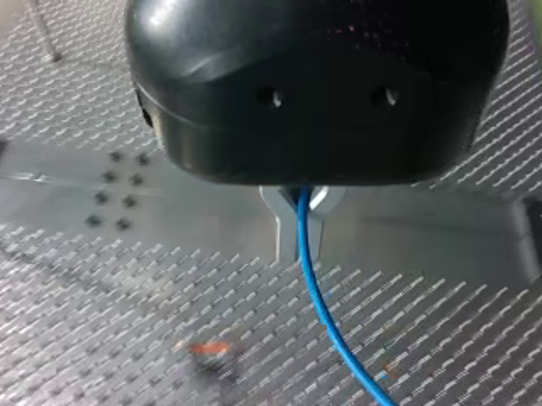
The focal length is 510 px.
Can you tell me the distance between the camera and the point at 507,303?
49.6 cm

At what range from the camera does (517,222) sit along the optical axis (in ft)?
1.821

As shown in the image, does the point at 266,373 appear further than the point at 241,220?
No

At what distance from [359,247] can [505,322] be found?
149 mm

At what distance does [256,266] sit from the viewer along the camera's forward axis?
50.5 centimetres

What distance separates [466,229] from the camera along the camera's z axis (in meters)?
0.546

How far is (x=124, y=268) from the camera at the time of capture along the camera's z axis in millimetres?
497

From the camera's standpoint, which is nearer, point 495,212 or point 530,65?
point 495,212

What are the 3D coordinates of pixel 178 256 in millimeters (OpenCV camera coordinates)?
(-92, 53, 507)

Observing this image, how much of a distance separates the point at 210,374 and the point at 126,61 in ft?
1.420

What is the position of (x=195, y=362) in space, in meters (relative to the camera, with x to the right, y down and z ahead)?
(-0.066, 0.140, 0.444)

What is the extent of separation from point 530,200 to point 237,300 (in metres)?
0.339

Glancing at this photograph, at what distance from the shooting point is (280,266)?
19.94 inches

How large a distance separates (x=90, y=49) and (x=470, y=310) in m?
0.561

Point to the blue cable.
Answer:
[322,308]

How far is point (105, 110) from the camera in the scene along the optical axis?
2.039 feet

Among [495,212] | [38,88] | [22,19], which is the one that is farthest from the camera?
[22,19]

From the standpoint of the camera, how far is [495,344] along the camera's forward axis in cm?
47.0
